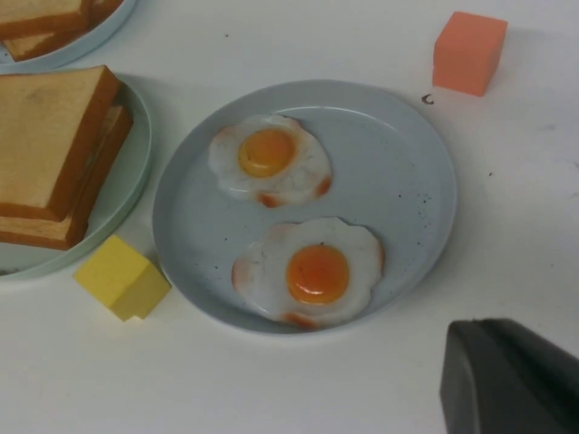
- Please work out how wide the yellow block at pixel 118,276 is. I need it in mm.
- 48 millimeters
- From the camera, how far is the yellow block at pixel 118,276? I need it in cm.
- 32 centimeters
